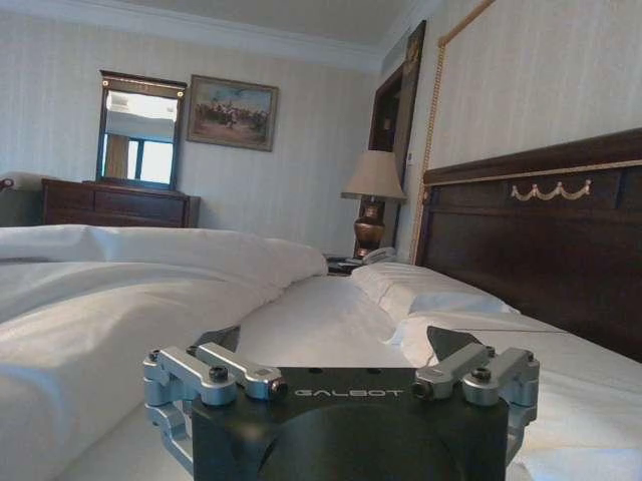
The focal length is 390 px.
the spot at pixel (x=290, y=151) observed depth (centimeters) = 378
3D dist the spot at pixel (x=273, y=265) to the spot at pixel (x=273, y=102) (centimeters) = 282
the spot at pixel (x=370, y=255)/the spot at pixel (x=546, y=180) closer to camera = spot at pixel (x=546, y=180)
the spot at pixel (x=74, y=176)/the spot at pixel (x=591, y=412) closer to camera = spot at pixel (x=591, y=412)
